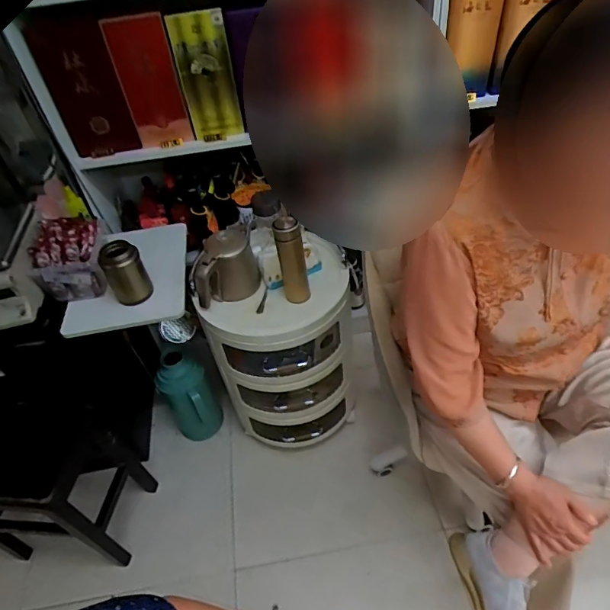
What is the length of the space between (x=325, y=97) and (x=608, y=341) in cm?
89.2

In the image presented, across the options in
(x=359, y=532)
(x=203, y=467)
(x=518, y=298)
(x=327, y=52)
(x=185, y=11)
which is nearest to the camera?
(x=518, y=298)

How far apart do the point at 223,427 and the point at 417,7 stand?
1.333 metres

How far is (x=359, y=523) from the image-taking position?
4.392ft

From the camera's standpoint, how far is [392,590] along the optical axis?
122.8 centimetres

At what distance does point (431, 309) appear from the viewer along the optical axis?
28.26 inches

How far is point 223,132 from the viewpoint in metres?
1.194

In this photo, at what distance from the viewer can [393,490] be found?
4.495 feet

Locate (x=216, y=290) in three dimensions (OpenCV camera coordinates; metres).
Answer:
(-0.220, -0.035, 1.119)

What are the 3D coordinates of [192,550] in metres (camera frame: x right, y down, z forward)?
(-0.326, 0.712, 1.309)

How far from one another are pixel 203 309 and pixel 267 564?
758 mm

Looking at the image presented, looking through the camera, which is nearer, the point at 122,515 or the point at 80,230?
the point at 80,230

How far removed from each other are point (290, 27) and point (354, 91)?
0.742 feet

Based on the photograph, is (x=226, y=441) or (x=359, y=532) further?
(x=226, y=441)

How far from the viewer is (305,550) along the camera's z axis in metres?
1.311

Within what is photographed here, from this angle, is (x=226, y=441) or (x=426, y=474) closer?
(x=426, y=474)

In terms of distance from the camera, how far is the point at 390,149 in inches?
50.53

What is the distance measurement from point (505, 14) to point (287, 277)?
835 millimetres

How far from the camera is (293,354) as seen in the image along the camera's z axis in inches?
43.79

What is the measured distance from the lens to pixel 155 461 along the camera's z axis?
147.7 cm

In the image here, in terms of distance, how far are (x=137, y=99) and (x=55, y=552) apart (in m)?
1.353

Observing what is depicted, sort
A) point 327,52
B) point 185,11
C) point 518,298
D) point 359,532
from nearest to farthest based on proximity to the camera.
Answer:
point 518,298, point 185,11, point 327,52, point 359,532

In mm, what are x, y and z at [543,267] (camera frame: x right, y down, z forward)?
(374, -59, 709)
